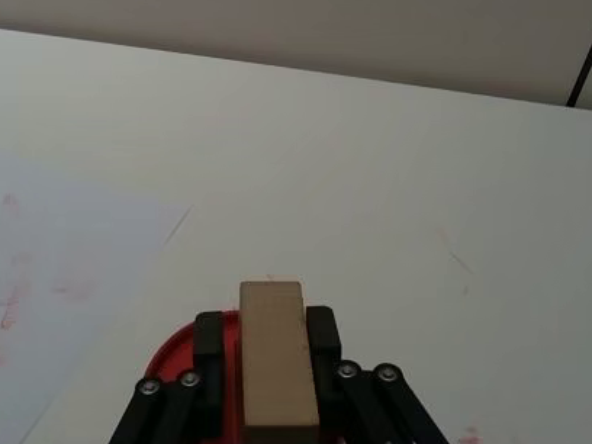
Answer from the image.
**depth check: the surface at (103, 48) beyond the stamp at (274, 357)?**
yes

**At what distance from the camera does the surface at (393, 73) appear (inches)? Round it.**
Roughly 14 in.

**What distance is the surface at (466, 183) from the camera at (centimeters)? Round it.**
28 cm.

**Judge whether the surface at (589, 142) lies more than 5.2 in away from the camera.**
yes

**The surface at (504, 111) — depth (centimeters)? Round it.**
The surface at (504, 111) sits about 32 cm away.

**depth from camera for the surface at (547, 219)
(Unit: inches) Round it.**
It's 11 in away.

